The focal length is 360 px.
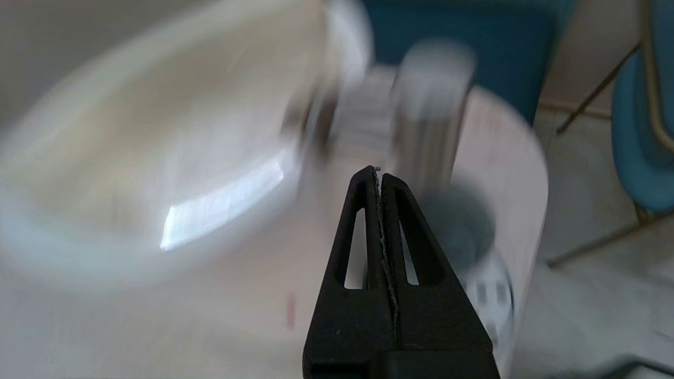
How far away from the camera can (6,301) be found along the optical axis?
1.554 ft

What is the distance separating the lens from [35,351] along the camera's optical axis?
0.42m

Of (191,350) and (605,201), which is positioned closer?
(191,350)

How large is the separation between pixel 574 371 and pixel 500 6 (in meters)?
1.02

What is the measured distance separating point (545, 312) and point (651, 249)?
36.8 centimetres

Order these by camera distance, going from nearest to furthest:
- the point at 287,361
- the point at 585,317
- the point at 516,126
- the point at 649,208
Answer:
the point at 287,361, the point at 516,126, the point at 649,208, the point at 585,317

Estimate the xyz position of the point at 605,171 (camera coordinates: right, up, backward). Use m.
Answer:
(0.884, 0.060, -1.161)

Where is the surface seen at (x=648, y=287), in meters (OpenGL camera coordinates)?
(0.861, -0.273, -0.965)

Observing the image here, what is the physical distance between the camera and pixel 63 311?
446 millimetres

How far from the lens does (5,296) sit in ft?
1.57

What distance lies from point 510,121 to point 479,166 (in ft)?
0.26

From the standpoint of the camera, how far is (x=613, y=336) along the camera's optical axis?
0.93 metres

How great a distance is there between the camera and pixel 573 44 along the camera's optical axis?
43.57 inches

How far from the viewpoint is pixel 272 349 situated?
35.6 cm

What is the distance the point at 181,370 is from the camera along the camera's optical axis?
0.37 metres

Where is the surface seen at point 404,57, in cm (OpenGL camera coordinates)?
(18.7, 36.7, -100.1)

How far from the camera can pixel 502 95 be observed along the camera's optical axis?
86.2cm

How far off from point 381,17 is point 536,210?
938mm

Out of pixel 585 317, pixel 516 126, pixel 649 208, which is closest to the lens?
pixel 516 126

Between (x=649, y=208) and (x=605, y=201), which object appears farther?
(x=605, y=201)

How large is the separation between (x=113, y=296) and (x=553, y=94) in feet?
4.70

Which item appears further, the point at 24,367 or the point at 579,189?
the point at 579,189

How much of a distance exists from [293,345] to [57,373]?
0.912 ft
